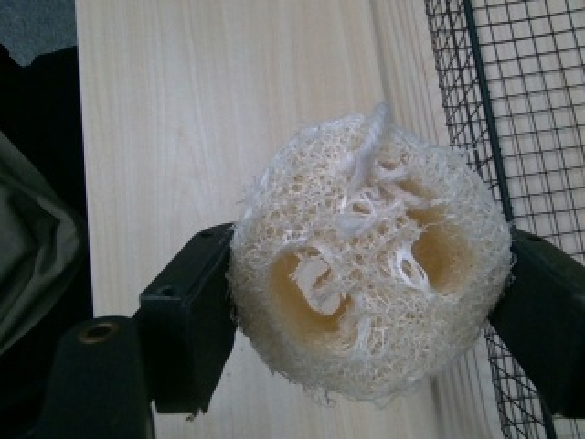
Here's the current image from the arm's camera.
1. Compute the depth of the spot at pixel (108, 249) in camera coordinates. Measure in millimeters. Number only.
272
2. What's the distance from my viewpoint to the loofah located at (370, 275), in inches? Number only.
2.8
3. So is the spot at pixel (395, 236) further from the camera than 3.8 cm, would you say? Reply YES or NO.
YES
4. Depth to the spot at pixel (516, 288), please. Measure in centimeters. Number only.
7.8
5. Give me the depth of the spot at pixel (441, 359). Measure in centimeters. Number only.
7.1
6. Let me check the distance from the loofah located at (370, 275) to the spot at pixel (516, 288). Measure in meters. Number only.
0.033
